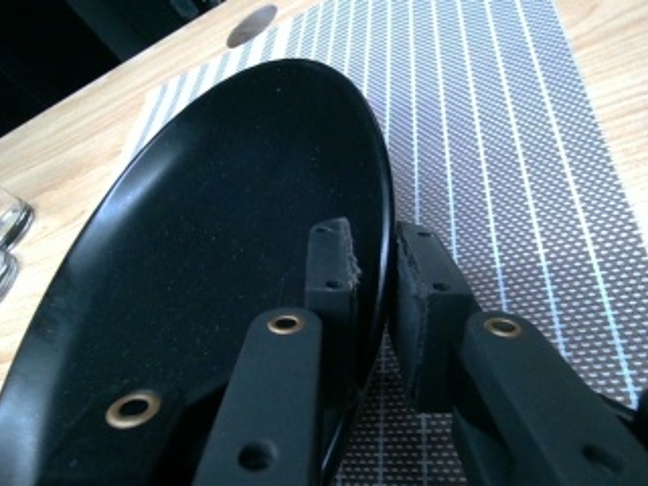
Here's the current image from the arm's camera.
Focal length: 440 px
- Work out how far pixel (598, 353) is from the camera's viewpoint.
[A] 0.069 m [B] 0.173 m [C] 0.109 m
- [C]
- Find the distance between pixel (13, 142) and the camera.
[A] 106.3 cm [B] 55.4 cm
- [B]
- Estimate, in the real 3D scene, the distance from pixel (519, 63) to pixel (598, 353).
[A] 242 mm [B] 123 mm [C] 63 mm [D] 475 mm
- [B]
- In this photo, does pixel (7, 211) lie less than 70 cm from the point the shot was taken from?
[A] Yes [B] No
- [A]
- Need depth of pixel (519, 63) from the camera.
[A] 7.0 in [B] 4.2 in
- [A]
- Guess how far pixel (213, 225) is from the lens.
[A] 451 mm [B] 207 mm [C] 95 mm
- [B]
